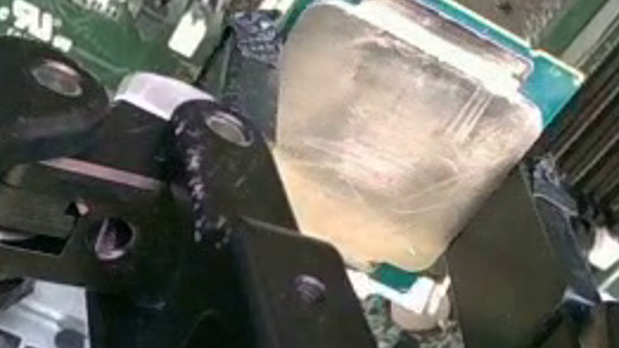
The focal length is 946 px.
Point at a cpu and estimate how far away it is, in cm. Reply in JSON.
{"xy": [401, 119], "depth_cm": 14.4}
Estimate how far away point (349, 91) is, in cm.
14.2
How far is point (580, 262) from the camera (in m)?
0.134
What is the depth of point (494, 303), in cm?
13.9
